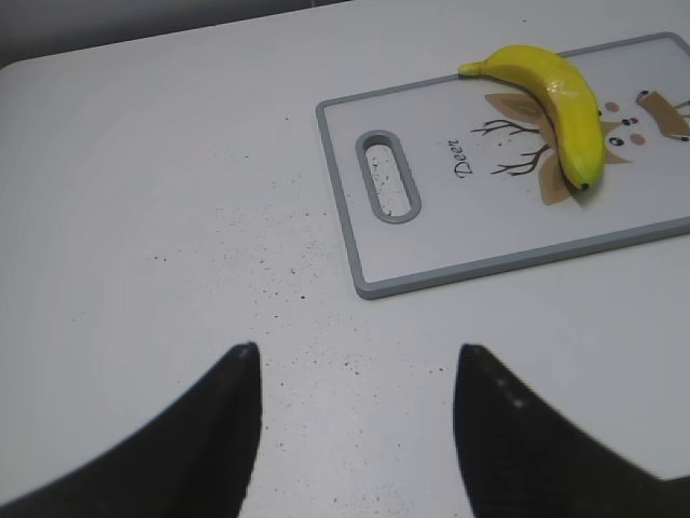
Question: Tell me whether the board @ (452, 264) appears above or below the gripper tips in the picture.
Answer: The board @ (452, 264) appears above the gripper tips in the picture.

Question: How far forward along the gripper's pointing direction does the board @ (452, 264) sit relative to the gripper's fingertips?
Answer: Around 0.255 meters to go.

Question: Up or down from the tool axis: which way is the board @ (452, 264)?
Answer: Move the gripper down.

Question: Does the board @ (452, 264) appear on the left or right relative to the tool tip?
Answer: Confirmed: right.

